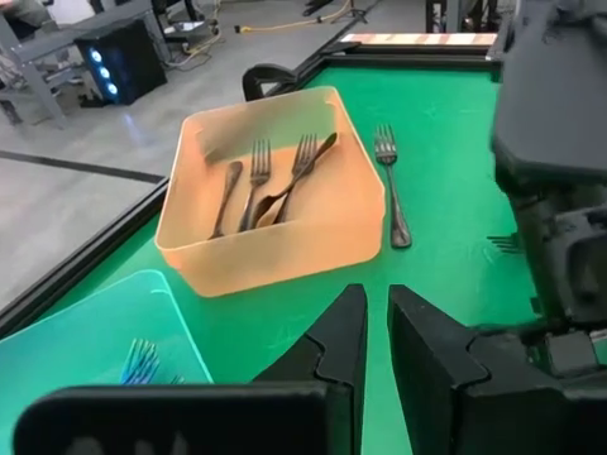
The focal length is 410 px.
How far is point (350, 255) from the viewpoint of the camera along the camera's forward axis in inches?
13.53

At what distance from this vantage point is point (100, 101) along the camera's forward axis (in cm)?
330.8

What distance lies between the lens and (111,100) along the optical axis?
3261mm

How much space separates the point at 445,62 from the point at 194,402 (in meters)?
0.71

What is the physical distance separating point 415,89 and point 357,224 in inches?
14.73

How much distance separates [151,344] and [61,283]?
165mm

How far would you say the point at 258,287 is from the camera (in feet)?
1.17

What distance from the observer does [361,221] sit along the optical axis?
318mm

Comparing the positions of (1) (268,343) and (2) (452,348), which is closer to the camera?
(2) (452,348)

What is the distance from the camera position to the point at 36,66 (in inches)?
120.32

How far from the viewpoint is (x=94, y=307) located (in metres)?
0.29

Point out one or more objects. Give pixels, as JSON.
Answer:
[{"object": "dark grey metal fork", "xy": [391, 190]}]

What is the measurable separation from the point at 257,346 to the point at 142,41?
3.48m

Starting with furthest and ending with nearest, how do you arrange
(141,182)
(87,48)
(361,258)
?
(87,48) → (141,182) → (361,258)

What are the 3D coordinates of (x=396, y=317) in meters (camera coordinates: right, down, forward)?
(0.021, 0.020, 0.090)

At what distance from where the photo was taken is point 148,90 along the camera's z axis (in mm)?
3341

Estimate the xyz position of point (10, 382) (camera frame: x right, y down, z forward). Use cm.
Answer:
(-19.5, 10.4, 28.8)

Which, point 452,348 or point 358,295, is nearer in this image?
point 452,348
